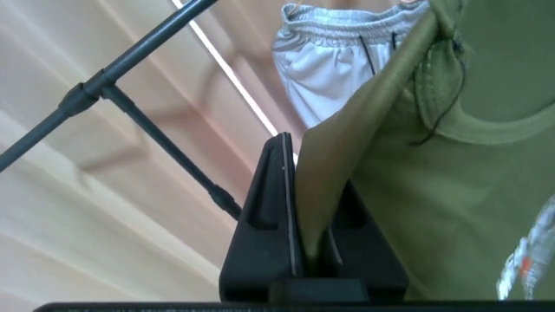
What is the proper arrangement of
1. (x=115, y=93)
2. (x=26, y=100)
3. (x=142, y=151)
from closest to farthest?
(x=115, y=93), (x=26, y=100), (x=142, y=151)

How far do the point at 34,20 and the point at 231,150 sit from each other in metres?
0.477

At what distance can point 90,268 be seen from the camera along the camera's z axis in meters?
0.795

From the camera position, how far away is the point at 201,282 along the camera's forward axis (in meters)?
1.014

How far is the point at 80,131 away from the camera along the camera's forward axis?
620 millimetres

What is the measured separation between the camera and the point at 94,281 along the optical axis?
0.843m

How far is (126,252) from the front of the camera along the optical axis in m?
0.842

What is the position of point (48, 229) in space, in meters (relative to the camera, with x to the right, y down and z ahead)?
(-0.570, 0.187, 0.717)

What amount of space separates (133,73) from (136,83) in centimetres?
2.2

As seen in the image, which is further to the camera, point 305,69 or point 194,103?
point 194,103

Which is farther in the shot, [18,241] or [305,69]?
[18,241]

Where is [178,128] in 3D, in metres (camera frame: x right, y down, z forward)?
(-0.230, -0.065, 0.686)

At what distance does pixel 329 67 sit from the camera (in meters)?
0.525

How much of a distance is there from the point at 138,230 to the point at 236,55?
0.583 m

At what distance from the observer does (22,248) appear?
737 millimetres

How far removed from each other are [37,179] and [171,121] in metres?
0.350

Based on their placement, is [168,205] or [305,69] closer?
[305,69]

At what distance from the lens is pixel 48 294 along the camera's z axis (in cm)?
83.8

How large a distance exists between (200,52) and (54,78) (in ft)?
0.968

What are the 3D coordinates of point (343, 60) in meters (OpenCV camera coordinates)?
(0.121, -0.166, 0.495)

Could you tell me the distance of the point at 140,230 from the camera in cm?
82.8

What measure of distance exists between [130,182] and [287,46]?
49.3 centimetres

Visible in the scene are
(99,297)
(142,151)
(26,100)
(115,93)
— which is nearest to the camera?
(115,93)
